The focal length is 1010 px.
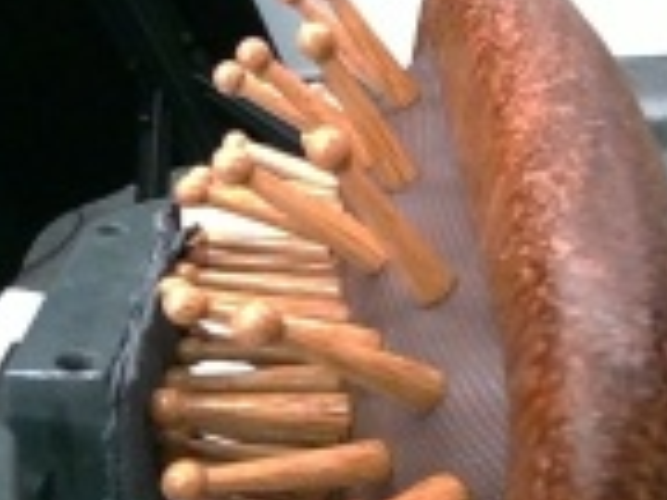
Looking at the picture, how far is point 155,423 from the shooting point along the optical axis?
8.4 centimetres

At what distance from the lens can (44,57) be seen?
4.863 feet

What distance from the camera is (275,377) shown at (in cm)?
9.0

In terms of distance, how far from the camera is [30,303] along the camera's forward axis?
53.0 centimetres

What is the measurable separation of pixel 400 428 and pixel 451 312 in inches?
0.42

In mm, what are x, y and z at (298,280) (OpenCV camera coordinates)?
(-4, 3, 103)

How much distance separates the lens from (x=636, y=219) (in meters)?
0.07

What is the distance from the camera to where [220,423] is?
8.7 cm

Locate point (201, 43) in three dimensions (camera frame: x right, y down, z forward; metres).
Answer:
(-0.199, -0.309, 1.492)

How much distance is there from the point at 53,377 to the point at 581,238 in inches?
1.57

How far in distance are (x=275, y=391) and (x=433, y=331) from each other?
0.050 ft

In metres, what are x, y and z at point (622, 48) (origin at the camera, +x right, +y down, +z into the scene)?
(0.415, -0.291, 1.454)

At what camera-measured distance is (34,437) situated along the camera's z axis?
7.6cm

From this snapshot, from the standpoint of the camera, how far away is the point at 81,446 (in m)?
0.08

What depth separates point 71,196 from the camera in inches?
61.81

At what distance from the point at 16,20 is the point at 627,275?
149.0 cm
